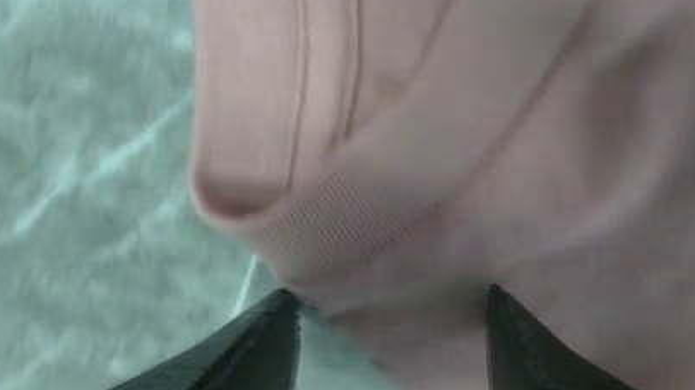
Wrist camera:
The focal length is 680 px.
- Estimate the distance from the fingertips to the salmon-pink cloth t-shirt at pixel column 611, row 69. (in centimetres) Tell me briefly.
- Looks like 6.8 centimeters.
